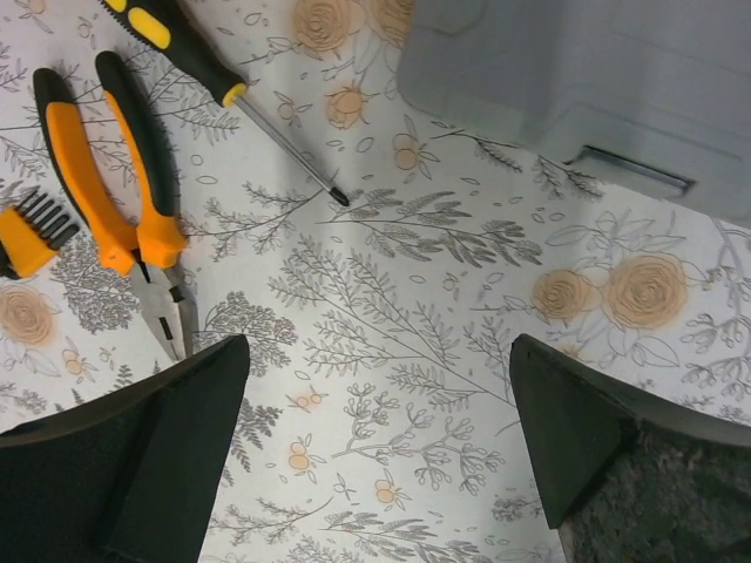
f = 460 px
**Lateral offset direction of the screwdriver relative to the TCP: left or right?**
Left

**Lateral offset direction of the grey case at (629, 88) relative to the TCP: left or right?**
Right

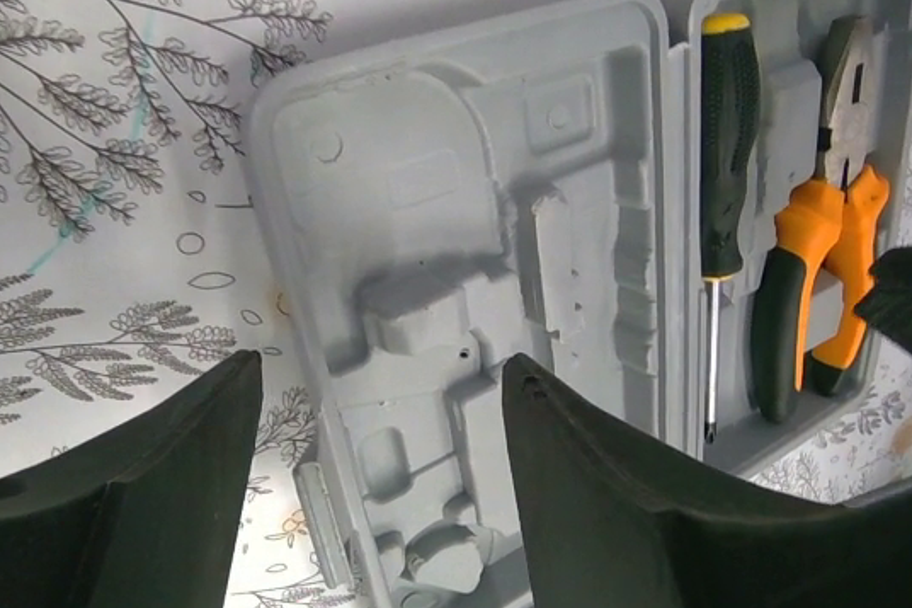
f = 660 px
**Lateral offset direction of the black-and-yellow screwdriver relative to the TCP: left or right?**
Right

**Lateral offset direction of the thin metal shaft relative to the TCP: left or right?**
Right

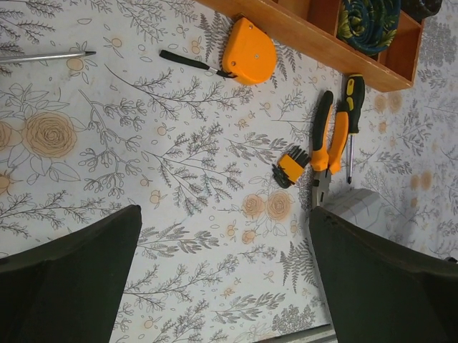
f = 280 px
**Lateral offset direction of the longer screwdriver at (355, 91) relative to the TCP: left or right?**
Right

